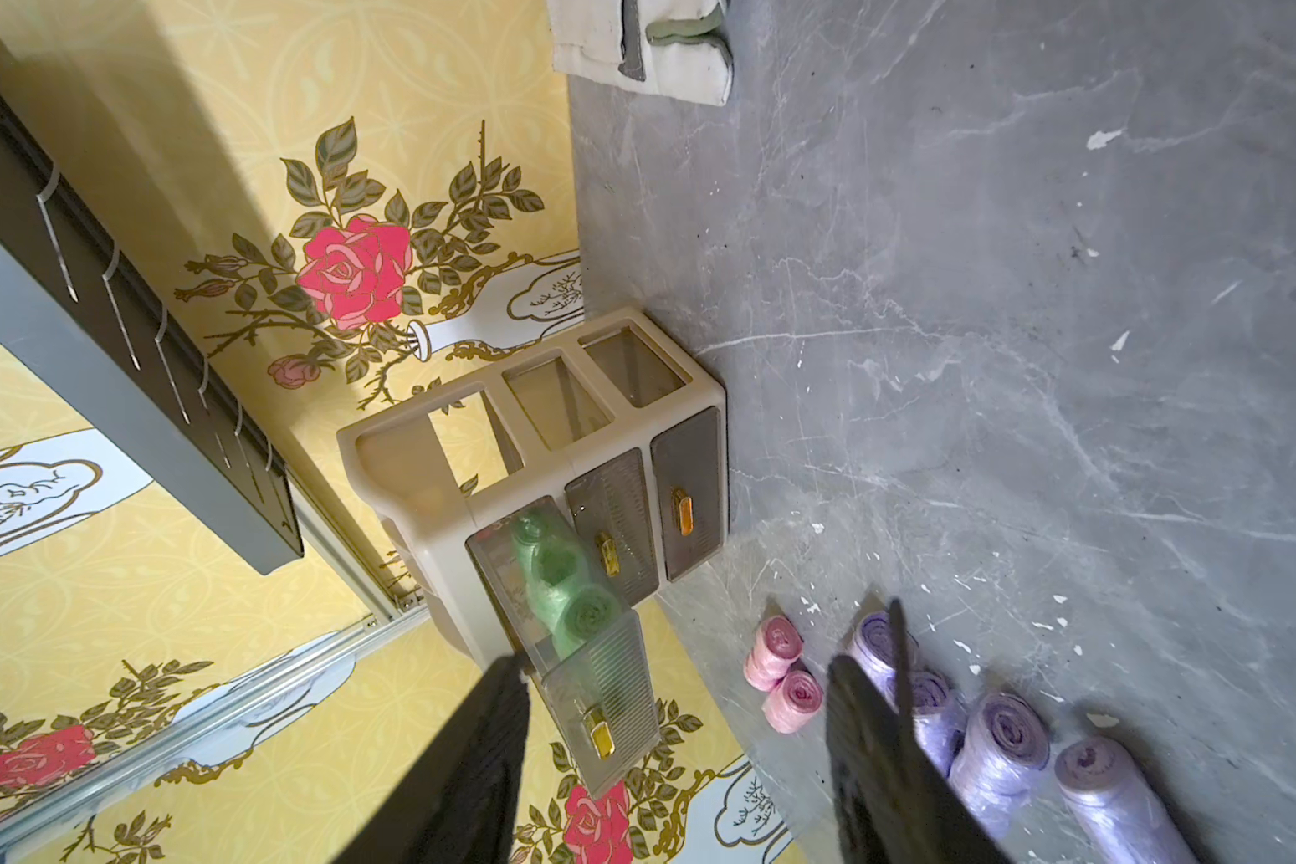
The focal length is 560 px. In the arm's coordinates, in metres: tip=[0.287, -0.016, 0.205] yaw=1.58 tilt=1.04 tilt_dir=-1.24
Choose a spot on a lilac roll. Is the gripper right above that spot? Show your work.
Lilac roll: at (1004, 757)
Going straight down, the gripper lands at: (1227, 292)
Gap right in the picture ≈ 0.049 m (measured parallel to the ground, though from here the point appears left of the landing spot)
Gap up in the picture ≈ -0.234 m
Picture right, in the arm's axes = (cos(yaw), sin(yaw)) = (cos(1.58), sin(1.58)) = (-0.009, 1.000)
Picture up, in the arm's axes = (-sin(yaw), cos(yaw)) = (-1.000, -0.009)
Move = gap right * picture right + gap up * picture up = 0.049 * (-0.009, 1.000) + (-0.234) * (-1.000, -0.009) = (0.234, 0.051) m
Target = tip + move = (0.287, -0.016) + (0.234, 0.051) = (0.521, 0.035) m
Length of the move = sqrt(0.234^2 + 0.051^2) = 0.239 m
Lined up (within 0.02 m)? 0.239 >= 0.02, so no
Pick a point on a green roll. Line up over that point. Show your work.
Green roll: at (591, 610)
Going straight down, the gripper lands at: (1227, 292)
Gap right in the picture ≈ -0.130 m
Gap up in the picture ≈ -0.241 m
Picture right, in the arm's axes = (cos(yaw), sin(yaw)) = (cos(1.58), sin(1.58)) = (-0.009, 1.000)
Picture up, in the arm's axes = (-sin(yaw), cos(yaw)) = (-1.000, -0.009)
Move = gap right * picture right + gap up * picture up = -0.130 * (-0.009, 1.000) + (-0.241) * (-1.000, -0.009) = (0.242, -0.128) m
Target = tip + move = (0.287, -0.016) + (0.242, -0.128) = (0.529, -0.144) m
Length of the move = sqrt(0.242^2 + (-0.128)^2) = 0.274 m
Lined up before the move (within 0.02 m)? 0.274 >= 0.02, so no
